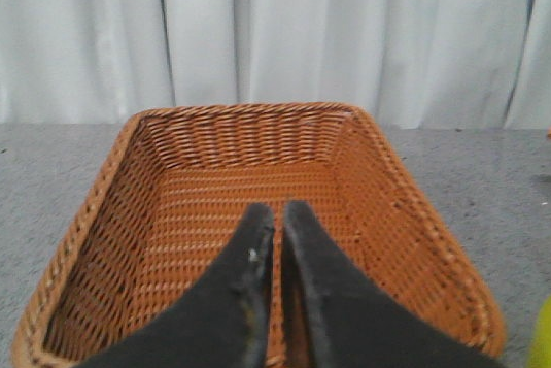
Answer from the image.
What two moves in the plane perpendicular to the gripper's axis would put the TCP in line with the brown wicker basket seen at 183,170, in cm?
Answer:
8.8 cm to the left / 15.7 cm down
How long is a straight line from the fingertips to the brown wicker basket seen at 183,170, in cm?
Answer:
Around 40.7 cm
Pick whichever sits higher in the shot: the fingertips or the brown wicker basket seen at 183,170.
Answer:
The brown wicker basket seen at 183,170
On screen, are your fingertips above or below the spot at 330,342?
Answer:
Above
